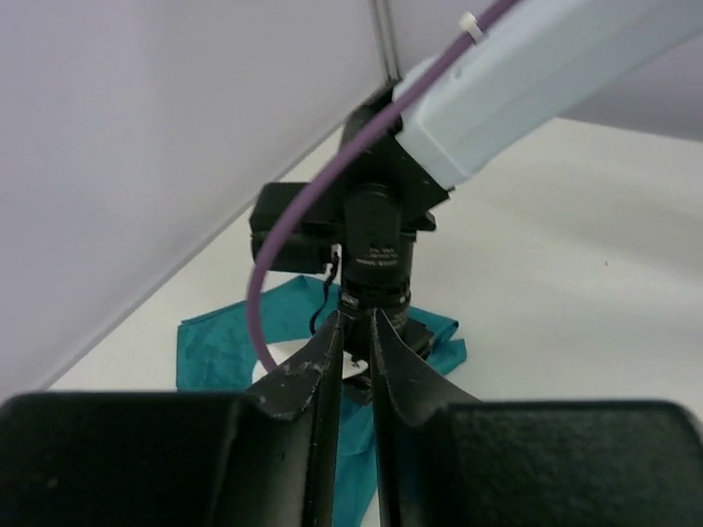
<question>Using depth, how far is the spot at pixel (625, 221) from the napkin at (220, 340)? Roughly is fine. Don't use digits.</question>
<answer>Fifty-two centimetres</answer>
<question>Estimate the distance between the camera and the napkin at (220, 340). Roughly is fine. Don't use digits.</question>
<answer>Fifty-four centimetres</answer>
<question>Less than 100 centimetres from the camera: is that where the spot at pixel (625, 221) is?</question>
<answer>Yes</answer>
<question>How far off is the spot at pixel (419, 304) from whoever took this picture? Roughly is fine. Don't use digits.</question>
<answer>Fifty-one centimetres</answer>
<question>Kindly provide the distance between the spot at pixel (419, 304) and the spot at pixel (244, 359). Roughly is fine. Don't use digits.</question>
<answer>Twenty-two centimetres</answer>
